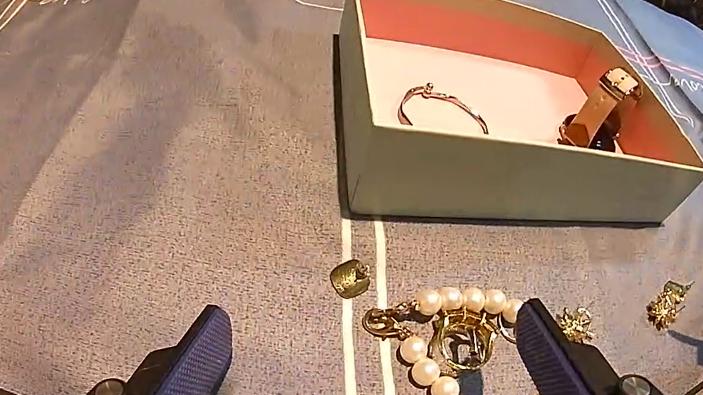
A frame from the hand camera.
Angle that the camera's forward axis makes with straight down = 38 degrees
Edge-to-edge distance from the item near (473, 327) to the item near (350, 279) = 3cm
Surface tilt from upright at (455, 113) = 88 degrees
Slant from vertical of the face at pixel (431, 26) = 3 degrees
